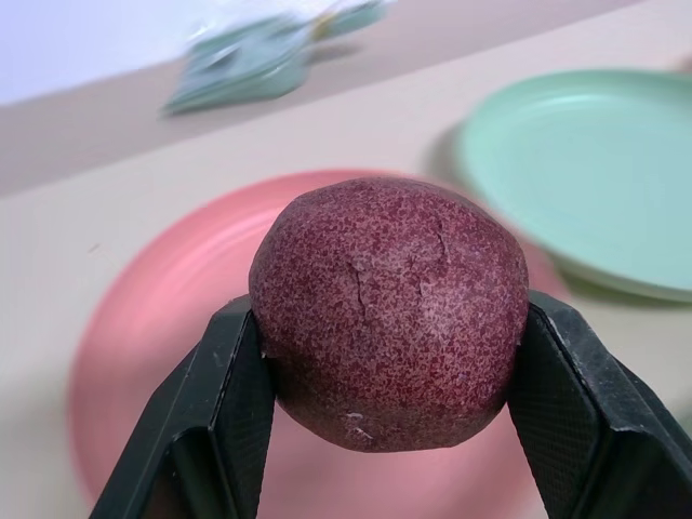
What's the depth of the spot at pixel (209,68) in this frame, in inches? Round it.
Maybe 16in.
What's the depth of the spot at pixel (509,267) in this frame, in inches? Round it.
Maybe 3in.
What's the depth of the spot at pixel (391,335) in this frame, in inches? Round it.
Maybe 3in.
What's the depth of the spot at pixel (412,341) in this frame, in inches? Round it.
Maybe 3in.
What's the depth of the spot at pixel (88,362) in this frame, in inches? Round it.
Maybe 7in.
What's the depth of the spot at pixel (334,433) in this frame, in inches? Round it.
Maybe 3in.
